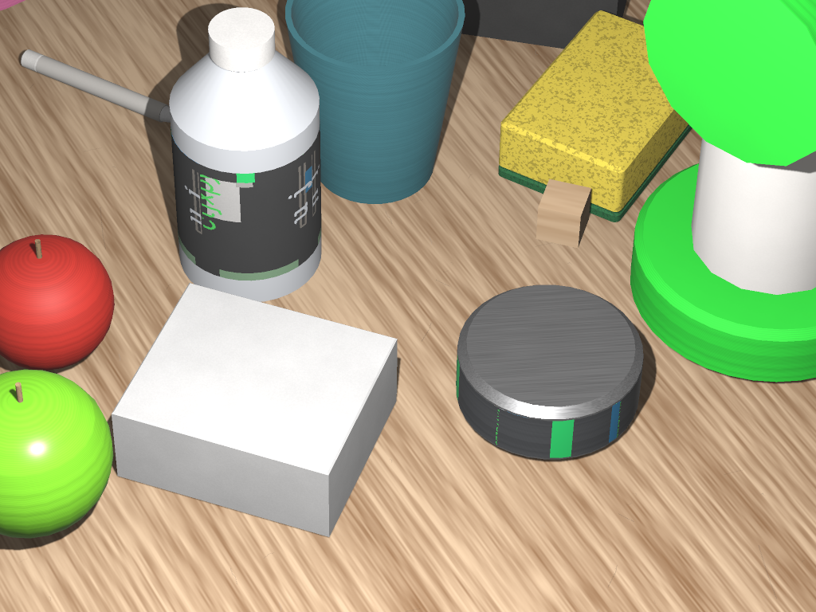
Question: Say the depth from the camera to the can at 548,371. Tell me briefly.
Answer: It's roughly 1183 mm from the lens.

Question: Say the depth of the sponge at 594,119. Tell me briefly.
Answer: It's roughly 1302 mm from the lens.

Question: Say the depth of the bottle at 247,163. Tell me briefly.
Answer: It's roughly 1196 mm from the lens.

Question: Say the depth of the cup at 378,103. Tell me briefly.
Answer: It's roughly 1250 mm from the lens.

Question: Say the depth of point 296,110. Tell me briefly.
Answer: It's roughly 1199 mm from the lens.

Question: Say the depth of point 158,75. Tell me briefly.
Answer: It's roughly 1377 mm from the lens.

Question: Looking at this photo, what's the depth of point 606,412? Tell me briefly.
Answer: The depth is 1176 mm.

